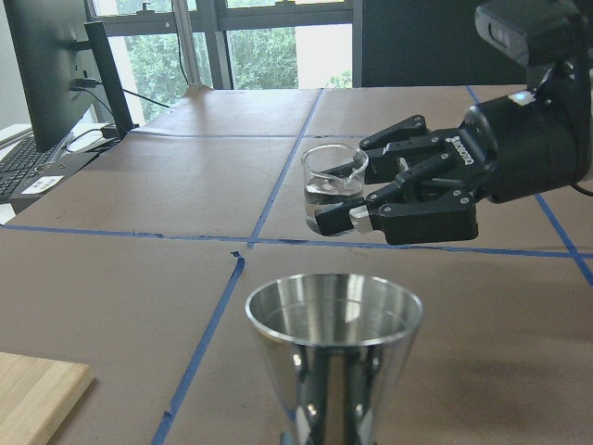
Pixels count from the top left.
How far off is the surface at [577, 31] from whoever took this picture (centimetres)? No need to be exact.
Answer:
24 cm.
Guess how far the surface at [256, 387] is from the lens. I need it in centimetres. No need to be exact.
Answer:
38 cm.
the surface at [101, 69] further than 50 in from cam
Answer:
No.
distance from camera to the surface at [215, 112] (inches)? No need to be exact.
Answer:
44 in.
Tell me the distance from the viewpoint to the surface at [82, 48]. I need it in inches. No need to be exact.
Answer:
39 in.
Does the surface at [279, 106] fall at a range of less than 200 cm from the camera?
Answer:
Yes.
